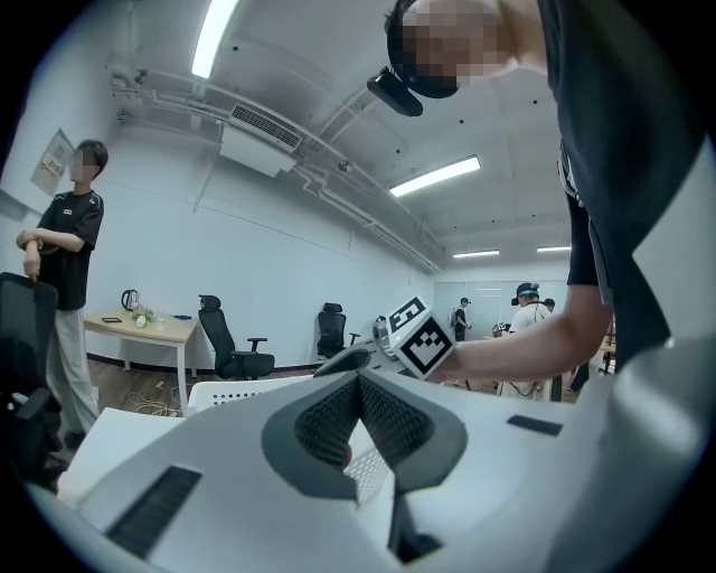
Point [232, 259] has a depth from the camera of 78.9 in.
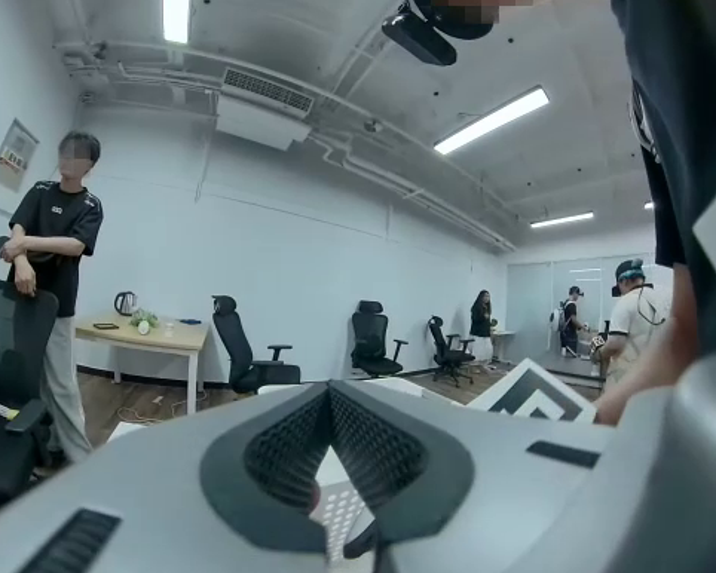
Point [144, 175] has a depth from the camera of 64.2 in.
